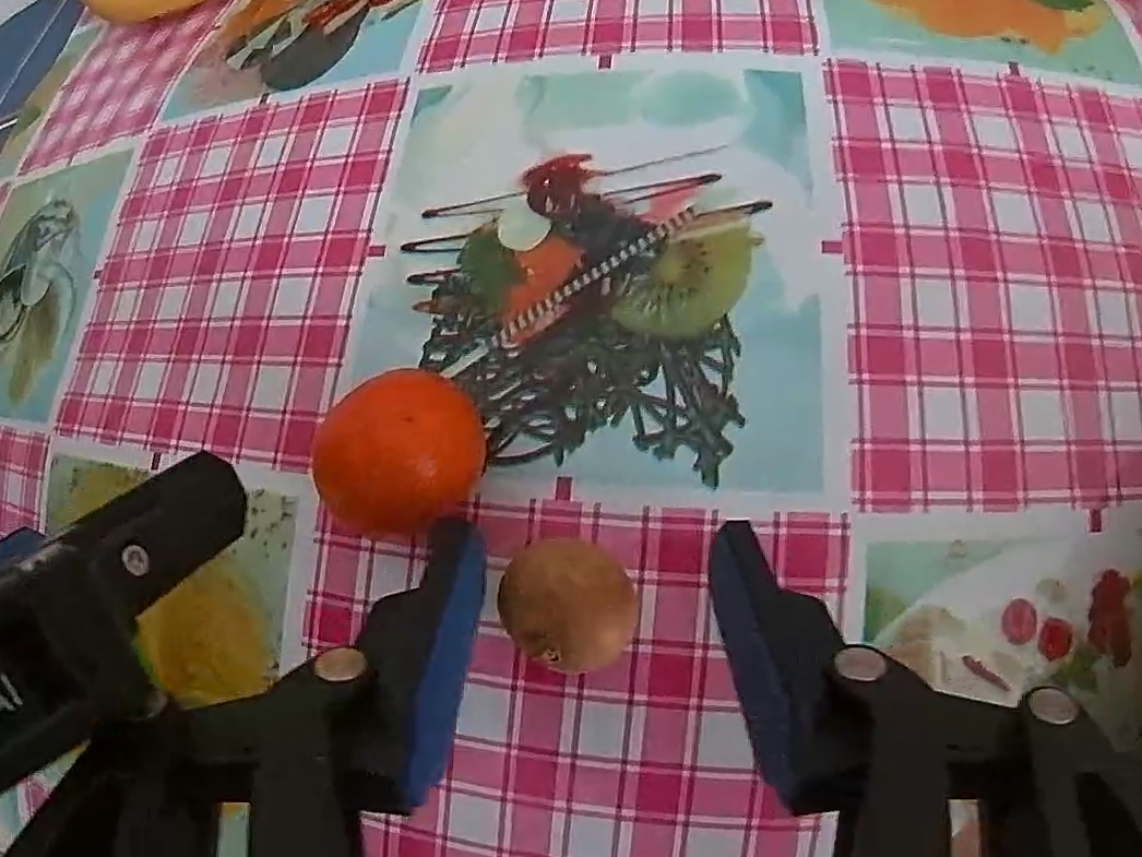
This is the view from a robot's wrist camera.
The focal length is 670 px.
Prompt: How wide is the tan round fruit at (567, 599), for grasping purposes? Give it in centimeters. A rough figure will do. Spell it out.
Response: Three centimetres

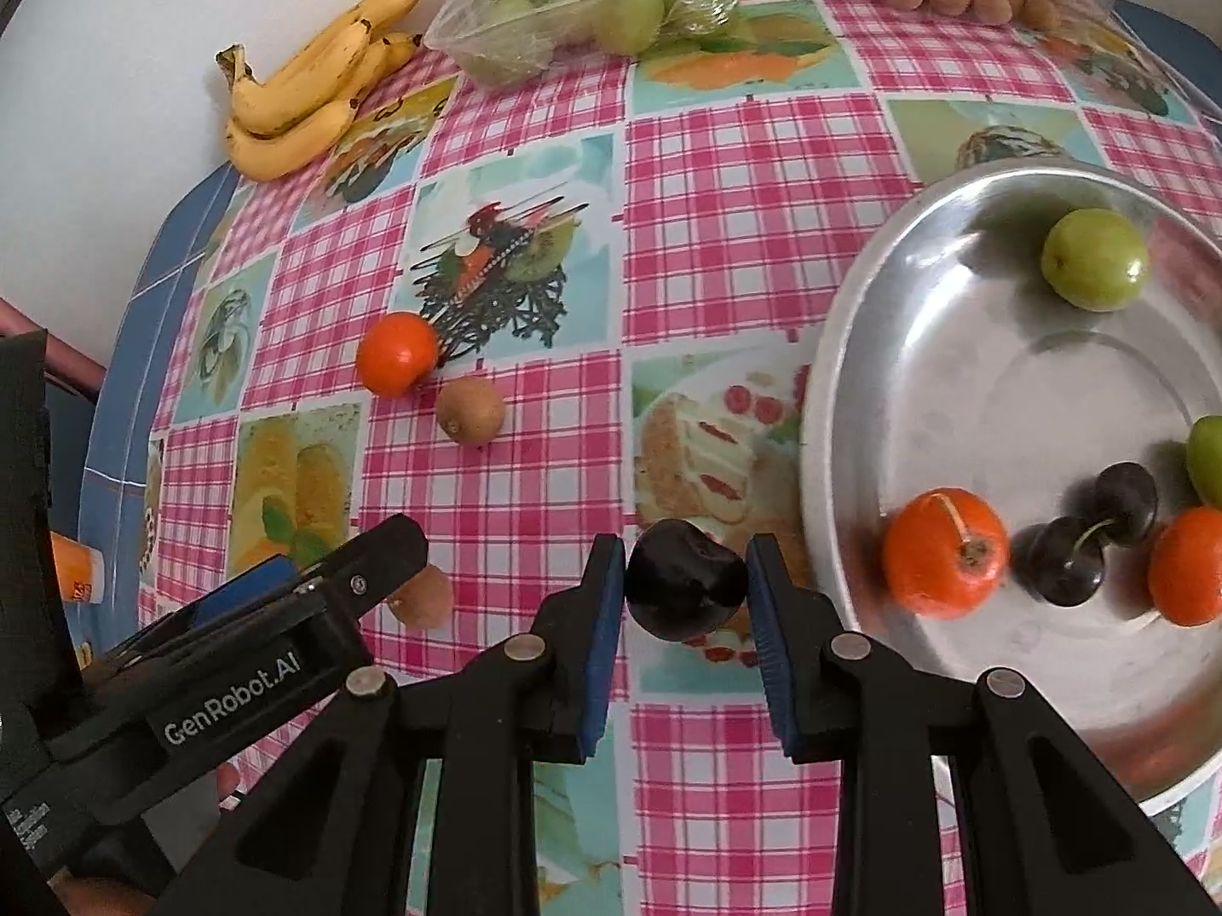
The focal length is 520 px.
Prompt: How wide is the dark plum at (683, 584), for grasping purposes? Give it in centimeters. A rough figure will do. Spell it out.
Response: Three centimetres

